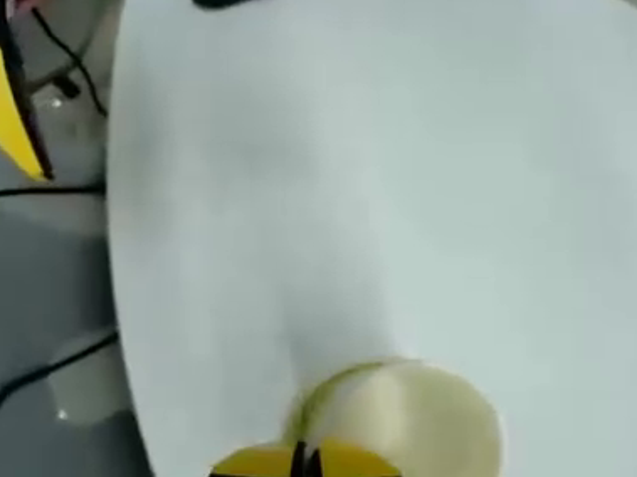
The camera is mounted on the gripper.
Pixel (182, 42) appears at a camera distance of 11.1 in.
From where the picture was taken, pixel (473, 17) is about 11.8 in away.
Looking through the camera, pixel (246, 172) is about 9.8 in away.
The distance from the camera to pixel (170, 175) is 9.8 in.
